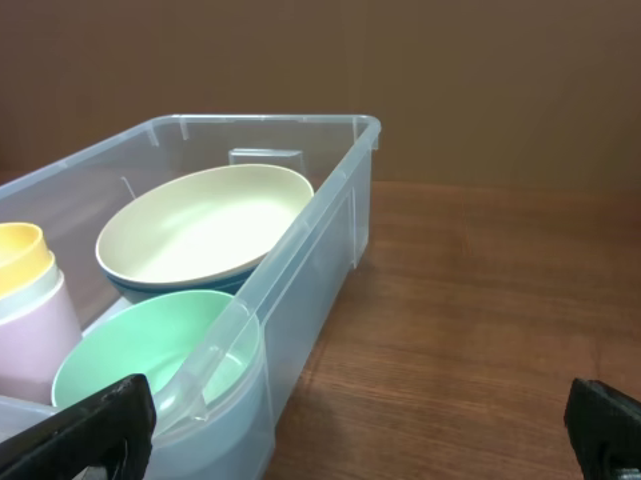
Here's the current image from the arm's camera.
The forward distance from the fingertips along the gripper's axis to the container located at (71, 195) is 29.4 cm.
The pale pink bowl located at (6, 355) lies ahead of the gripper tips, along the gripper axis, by 13.6 cm.
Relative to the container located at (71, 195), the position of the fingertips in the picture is lower.
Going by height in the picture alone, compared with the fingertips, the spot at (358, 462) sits lower.
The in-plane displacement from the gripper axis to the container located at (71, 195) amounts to 27.2 cm left and 5.4 cm down.
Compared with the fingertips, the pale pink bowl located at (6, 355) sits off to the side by 22.5 cm left.
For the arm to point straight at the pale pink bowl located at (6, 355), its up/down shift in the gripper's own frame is 10.4 cm down.
